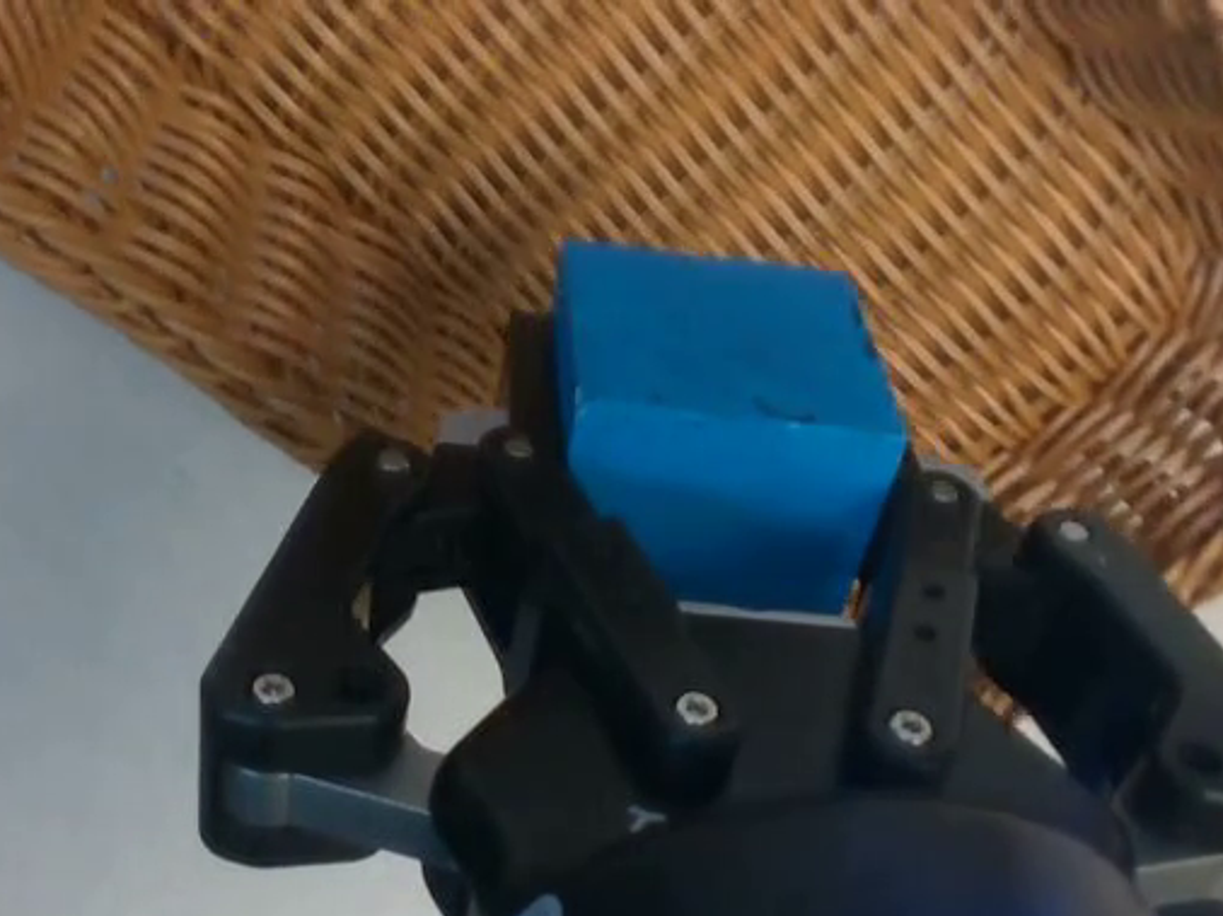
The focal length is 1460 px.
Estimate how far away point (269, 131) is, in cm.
30.7
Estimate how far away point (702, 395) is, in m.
0.18
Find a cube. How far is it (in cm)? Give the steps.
Pixel: (719, 436)
Opposite edges: (564, 416), (902, 452)
Size in the image = sqrt((902 - 564)^2 + (452 - 416)^2) = 340 px
Actual size ≈ 4.2 cm
Depth = focal length * actual size / size in the image = 1460 * 4.2 / 340 = 18.0 cm
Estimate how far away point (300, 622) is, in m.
0.16
